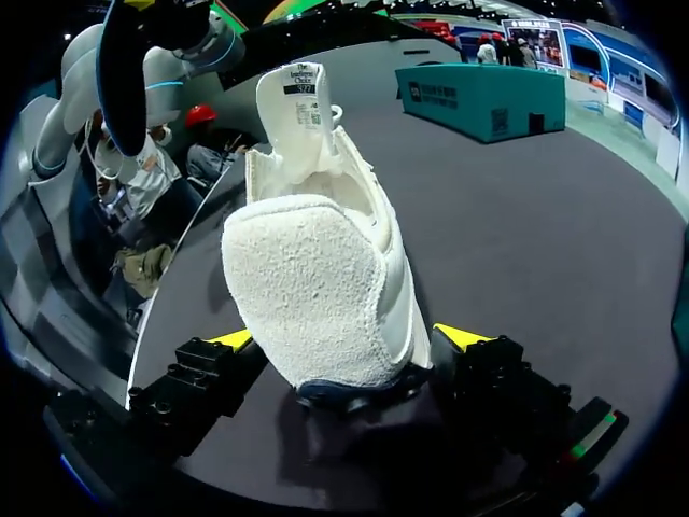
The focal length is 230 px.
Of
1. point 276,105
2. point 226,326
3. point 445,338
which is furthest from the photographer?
point 226,326

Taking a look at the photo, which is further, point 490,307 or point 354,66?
point 354,66

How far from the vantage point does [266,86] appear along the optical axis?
13.5 cm

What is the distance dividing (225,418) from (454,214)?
0.281 m

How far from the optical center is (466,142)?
32.9 centimetres

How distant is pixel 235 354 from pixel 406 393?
10.1cm

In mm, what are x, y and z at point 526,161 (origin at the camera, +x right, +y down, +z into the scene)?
(265, -130, 247)

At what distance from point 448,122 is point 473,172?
21.5cm

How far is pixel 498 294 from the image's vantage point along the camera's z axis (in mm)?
140

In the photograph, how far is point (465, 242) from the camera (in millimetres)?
184

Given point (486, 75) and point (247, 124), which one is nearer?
point (486, 75)

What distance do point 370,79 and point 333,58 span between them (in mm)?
477

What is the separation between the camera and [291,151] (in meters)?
0.168

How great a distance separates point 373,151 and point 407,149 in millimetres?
65

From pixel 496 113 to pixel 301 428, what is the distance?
0.467 metres

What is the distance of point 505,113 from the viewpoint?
27.3 centimetres

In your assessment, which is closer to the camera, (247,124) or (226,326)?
(226,326)

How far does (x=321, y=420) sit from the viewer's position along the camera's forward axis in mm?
115

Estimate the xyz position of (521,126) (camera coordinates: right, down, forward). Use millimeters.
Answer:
(319, -225, 289)

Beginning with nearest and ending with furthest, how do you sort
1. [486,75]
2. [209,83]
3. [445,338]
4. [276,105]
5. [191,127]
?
[445,338], [276,105], [486,75], [191,127], [209,83]

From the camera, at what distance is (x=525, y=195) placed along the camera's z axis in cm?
19.9

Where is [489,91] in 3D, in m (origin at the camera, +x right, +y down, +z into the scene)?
(0.221, -0.248, 0.247)

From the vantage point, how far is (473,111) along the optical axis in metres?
0.301
